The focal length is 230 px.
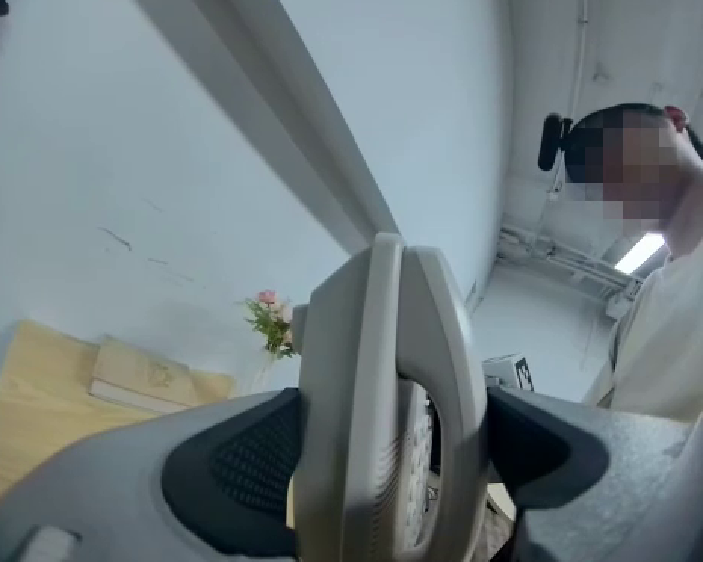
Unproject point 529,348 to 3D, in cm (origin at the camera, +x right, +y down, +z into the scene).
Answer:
(223.3, 88.9, 227.9)

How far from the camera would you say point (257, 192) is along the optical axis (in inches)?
23.12

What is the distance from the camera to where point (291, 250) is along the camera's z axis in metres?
0.733

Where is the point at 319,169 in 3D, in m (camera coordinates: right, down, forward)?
(-0.107, -0.344, 0.681)

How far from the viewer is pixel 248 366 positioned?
0.762m

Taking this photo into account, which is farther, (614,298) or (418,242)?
(614,298)

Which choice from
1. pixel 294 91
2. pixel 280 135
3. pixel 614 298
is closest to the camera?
pixel 294 91

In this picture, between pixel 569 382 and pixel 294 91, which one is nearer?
pixel 294 91

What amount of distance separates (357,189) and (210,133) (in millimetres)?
460

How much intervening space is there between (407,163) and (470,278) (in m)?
1.660

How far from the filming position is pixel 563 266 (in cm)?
205.5

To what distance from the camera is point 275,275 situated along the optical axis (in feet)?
2.382

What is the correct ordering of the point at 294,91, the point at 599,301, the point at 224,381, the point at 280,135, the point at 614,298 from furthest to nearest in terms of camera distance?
the point at 599,301
the point at 614,298
the point at 224,381
the point at 280,135
the point at 294,91

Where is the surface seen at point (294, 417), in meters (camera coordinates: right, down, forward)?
(-0.030, 0.066, 0.104)

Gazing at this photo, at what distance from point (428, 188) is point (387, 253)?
87.7 centimetres

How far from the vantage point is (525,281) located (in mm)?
2628

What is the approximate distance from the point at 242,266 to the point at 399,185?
0.545m

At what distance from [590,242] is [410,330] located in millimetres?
3002

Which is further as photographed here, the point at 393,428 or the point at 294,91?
the point at 294,91

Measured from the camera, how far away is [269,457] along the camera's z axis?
8.4cm

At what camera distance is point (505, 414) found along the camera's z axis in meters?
0.070

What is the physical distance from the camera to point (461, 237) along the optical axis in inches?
54.01

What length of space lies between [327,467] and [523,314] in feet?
10.910
